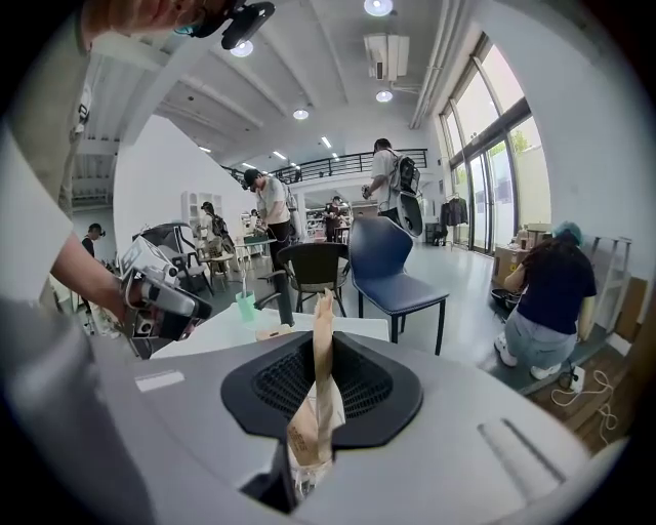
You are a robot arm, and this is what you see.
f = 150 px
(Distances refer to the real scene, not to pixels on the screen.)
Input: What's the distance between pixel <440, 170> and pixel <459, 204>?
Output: It comes to 66.1 inches.
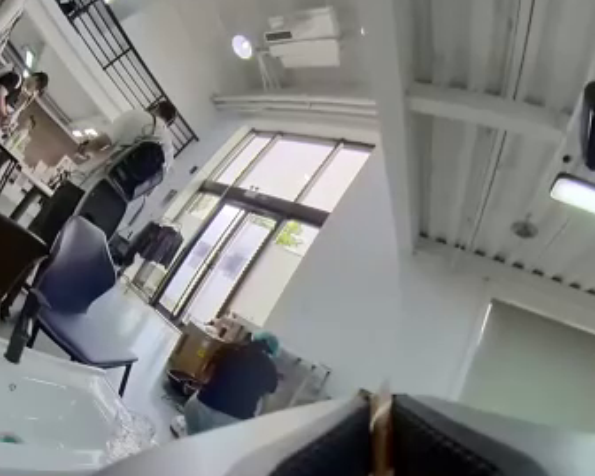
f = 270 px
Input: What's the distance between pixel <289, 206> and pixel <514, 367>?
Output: It comes to 156.3 inches.
